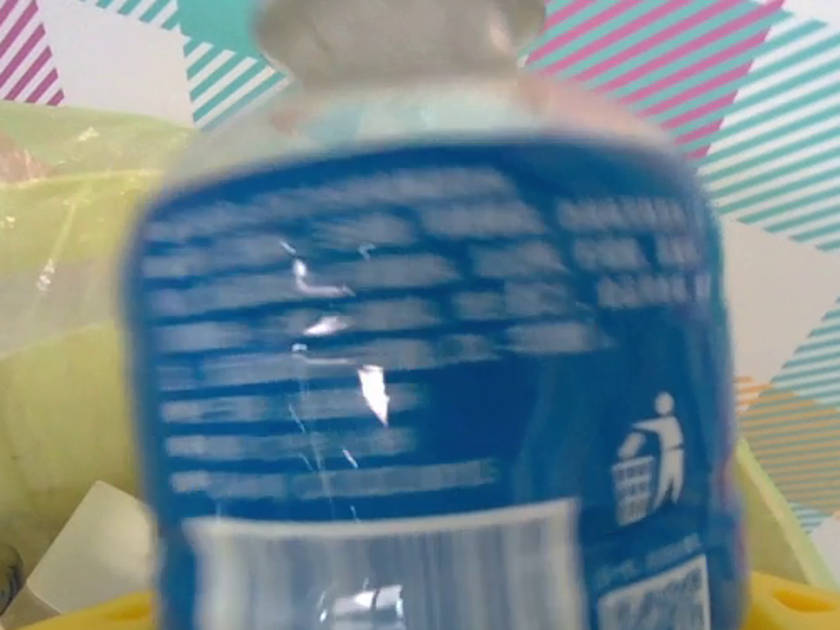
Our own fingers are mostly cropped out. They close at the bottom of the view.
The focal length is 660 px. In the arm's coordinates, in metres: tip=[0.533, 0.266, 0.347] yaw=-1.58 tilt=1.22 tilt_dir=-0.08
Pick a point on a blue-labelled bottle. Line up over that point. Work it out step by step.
Blue-labelled bottle: at (430, 441)
Where the gripper would land: (466, 607)
Error right in the picture ~ -0.011 m
Error up in the picture ~ -0.003 m
Picture right, in the arm's axes = (cos(yaw), sin(yaw)) = (cos(-1.58), sin(-1.58)) = (-0.009, -1.000)
Picture up, in the arm's axes = (-sin(yaw), cos(yaw)) = (1.000, -0.009)
Move = error right * picture right + error up * picture up = -0.011 * (-0.009, -1.000) + (-0.003) * (1.000, -0.009) = (-0.003, 0.011) m
Goal = tip + move = (0.533, 0.266) + (-0.003, 0.011) = (0.530, 0.277) m
Length of the move = sqrt((-0.003)**2 + 0.011**2) = 0.011 m
Lined up before the move (within 0.02 m)? 0.011 < 0.02, so yes
